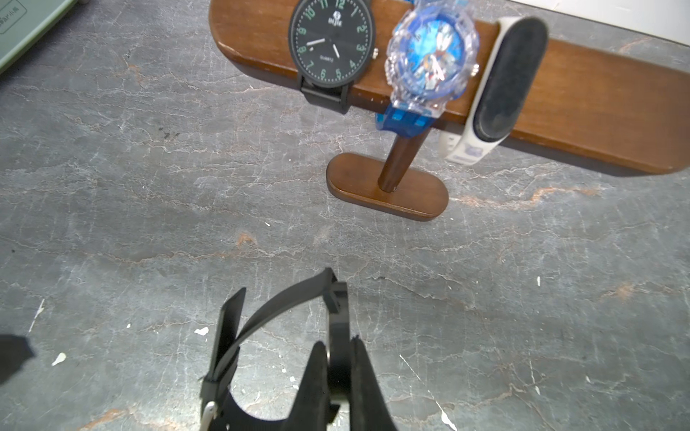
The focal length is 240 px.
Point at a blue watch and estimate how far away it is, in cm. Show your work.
Pixel: (435, 41)
Endpoints: (386, 60), (473, 75)
Size in the image = √((473 - 386)² + (75 - 60)²) = 88 px
Real size ≈ 3.8 cm
Depth = focal length × real size / size in the image = 240 × 3.8 / 88 = 10.4 cm
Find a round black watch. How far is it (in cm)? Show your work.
Pixel: (331, 38)
Endpoints: (291, 56), (375, 56)
Size in the image = 375 - 291 = 84 px
Real size ≈ 3.9 cm
Depth = focal length × real size / size in the image = 240 × 3.9 / 84 = 11.1 cm
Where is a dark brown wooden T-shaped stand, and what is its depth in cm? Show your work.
Pixel: (394, 189)
Endpoints: (340, 198), (428, 173)
Size in the image = √((428 - 340)² + (198 - 173)²) = 91 px
Real size ≈ 9.5 cm
Depth = focal length × real size / size in the image = 240 × 9.5 / 91 = 25.1 cm
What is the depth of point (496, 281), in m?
0.236
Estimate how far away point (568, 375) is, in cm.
21.4
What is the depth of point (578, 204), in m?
0.264
